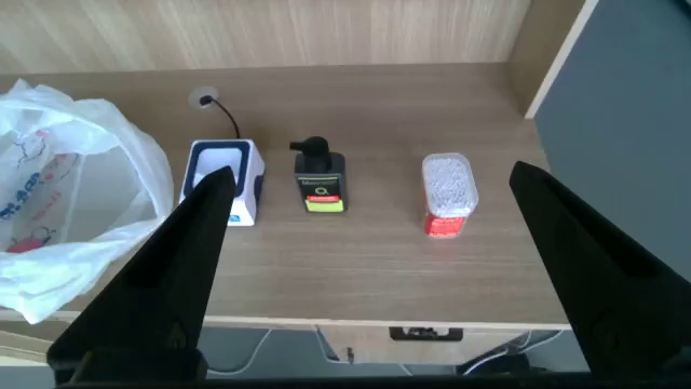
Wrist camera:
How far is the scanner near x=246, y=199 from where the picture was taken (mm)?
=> approx. 468 mm
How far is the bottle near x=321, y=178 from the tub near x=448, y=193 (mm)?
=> approx. 157 mm
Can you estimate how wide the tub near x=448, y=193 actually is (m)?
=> approx. 0.062 m
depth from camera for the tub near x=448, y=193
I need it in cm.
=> approx. 43.4 cm
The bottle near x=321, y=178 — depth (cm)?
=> approx. 42.5 cm
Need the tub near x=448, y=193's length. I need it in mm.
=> approx. 110 mm
